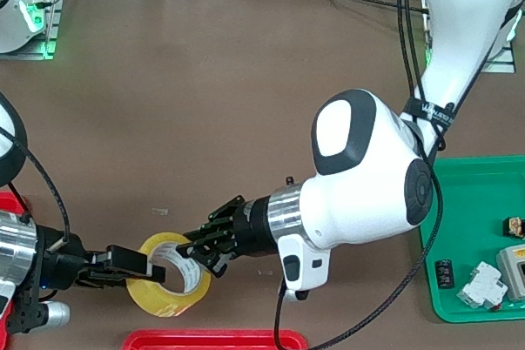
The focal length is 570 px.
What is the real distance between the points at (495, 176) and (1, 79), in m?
1.08
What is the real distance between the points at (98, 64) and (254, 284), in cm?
61.0
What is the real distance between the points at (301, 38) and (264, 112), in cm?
20.2
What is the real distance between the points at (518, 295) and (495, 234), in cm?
13.7
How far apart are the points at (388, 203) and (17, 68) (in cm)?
99.8
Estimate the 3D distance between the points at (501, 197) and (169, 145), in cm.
68.8
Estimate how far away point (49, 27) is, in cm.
129.8
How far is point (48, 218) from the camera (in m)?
1.14
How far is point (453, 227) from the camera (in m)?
1.13
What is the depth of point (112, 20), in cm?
130.3
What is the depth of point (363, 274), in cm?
110.4
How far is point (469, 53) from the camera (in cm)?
66.5
